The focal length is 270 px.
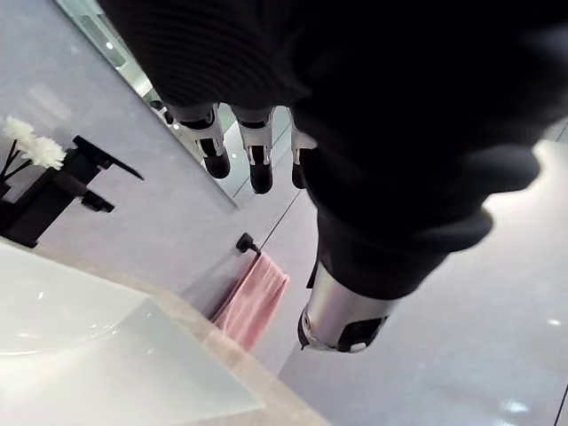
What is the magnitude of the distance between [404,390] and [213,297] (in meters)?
1.002

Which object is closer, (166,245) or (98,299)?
(98,299)

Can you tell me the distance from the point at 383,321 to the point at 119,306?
442 mm

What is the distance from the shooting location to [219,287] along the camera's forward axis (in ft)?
2.725

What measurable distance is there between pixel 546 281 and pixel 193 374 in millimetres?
1450

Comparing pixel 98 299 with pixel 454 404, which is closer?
pixel 98 299

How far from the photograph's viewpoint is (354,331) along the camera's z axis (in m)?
0.119

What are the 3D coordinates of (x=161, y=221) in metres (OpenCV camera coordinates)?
(-0.289, -0.002, 0.588)

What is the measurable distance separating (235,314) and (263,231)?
280 mm

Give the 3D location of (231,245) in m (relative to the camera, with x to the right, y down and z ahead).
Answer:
(-0.185, 0.070, 0.804)

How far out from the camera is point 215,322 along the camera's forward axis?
81.7 centimetres

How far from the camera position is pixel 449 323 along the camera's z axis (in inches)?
48.23

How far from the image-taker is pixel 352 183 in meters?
0.064

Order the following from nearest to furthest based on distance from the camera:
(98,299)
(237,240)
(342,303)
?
(342,303)
(98,299)
(237,240)

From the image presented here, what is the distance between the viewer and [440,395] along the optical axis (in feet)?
3.795

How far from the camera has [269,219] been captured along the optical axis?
883 mm

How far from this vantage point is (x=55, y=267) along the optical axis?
1.050 feet

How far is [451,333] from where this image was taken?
47.74 inches

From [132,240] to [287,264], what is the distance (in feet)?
2.154

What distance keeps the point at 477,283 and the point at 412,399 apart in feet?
1.983

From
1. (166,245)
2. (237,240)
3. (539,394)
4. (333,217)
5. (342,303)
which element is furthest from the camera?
(539,394)

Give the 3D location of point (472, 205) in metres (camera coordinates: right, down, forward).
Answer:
(0.041, -0.004, 0.060)
